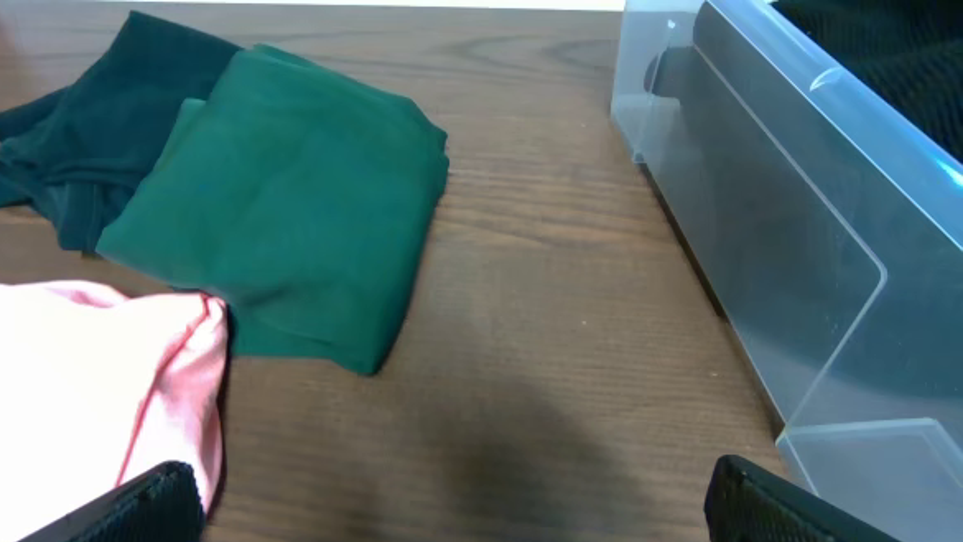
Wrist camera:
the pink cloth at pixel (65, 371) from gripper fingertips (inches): 6.9
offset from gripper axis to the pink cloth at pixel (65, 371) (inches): left 5.6, down 1.6
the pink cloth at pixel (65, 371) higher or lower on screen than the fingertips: higher
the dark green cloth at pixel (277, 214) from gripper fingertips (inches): 6.9
